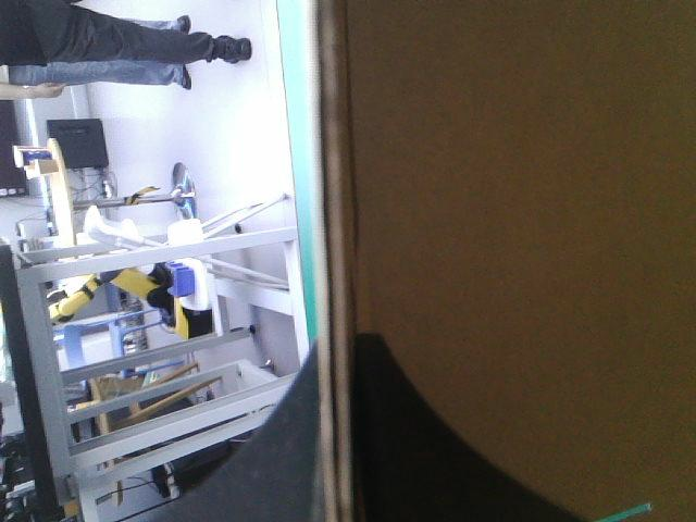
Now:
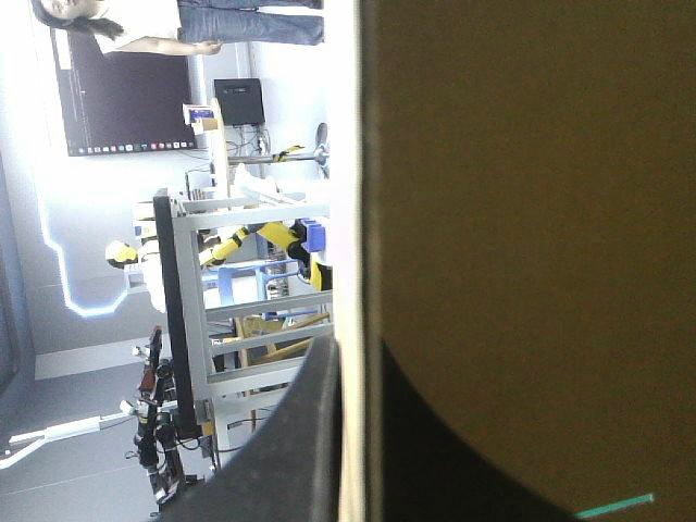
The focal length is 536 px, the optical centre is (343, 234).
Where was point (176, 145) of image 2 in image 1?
[3, 192]
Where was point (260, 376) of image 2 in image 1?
[129, 440]
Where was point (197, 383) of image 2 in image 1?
[57, 456]
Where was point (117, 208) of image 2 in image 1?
out of view
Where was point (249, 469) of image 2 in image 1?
on the gripper
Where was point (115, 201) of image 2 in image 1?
out of view
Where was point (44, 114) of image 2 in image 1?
out of view
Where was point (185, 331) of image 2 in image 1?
[38, 397]
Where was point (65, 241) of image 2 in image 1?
out of view
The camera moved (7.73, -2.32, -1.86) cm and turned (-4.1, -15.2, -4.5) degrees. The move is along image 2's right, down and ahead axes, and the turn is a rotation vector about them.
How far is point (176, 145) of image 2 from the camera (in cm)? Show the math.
Same point in image 1: (3, 192)
Lens distortion: small
Without the rotation = (3, 192) rotated by (4.1, 15.2, 4.5) degrees = (180, 142)
Disparity in x = 180 - 176 = 4 px, too small to triangulate
Estimated depth ~ 550.4 cm
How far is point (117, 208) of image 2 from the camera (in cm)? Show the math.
Same point in image 1: out of view, so can't triangulate
Estimated depth ~ 541.6 cm
